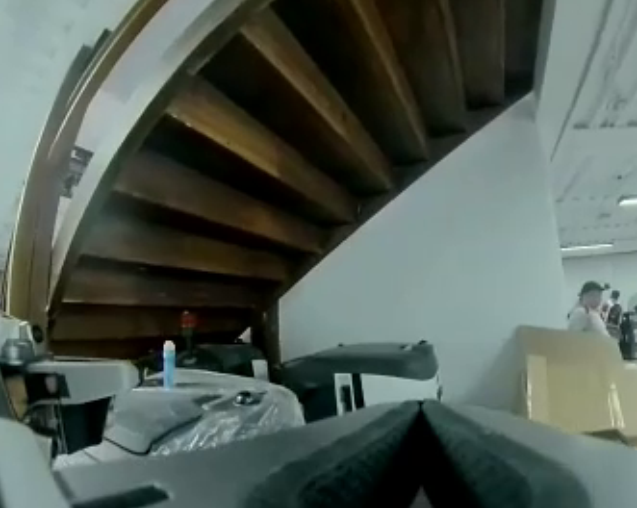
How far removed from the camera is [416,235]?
1.528 meters

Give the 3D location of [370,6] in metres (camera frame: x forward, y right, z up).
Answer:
(0.745, 0.101, 0.765)

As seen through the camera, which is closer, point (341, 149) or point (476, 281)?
point (341, 149)

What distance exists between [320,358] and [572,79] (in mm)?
1805

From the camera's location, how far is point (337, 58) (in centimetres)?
88.3

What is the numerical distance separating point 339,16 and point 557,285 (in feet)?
5.050

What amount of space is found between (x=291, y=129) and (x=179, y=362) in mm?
1098

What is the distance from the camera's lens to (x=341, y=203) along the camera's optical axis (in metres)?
1.523

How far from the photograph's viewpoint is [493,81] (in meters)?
1.136

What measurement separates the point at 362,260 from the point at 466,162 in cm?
82.5

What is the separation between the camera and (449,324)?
139.6 centimetres

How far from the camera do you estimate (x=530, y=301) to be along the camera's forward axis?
3.971 ft

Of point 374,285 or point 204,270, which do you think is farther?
point 374,285

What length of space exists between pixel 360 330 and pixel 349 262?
0.400 meters

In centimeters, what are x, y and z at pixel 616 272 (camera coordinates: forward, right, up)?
(298.9, 465.9, -28.3)

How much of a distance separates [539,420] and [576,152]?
2.397 m

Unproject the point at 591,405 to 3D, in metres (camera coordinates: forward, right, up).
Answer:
(0.553, 0.792, -0.484)

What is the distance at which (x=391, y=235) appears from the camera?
62.97 inches

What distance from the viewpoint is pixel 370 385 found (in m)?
1.043

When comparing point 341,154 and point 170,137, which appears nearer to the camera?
point 170,137

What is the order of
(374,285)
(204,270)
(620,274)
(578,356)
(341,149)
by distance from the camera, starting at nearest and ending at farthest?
(578,356) < (341,149) < (204,270) < (374,285) < (620,274)

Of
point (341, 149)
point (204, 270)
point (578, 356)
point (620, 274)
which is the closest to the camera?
point (578, 356)

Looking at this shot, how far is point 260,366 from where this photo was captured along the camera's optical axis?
1661 mm
